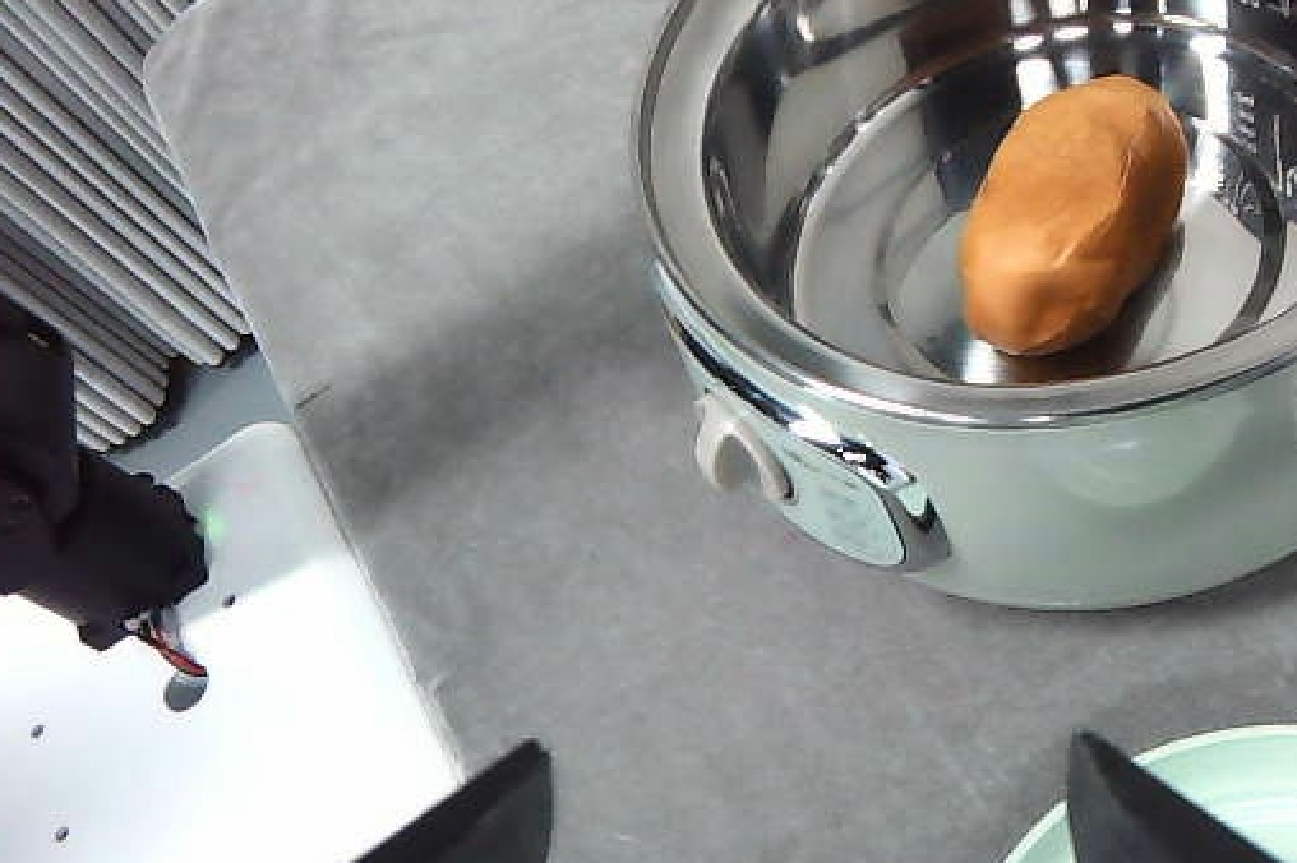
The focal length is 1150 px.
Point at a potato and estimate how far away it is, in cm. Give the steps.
Position in the image: (1071, 223)
Opposite edges: (1014, 352), (1131, 80)
Apparent size = sqrt((1131 - 1014)**2 + (352 - 80)**2) = 296 px
True size ~ 8.6 cm
Depth = focal length * true size / apparent size = 1150 * 8.6 / 296 = 33.4 cm
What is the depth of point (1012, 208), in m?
0.335
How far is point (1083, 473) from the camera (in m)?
0.280
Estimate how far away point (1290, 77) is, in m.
0.376
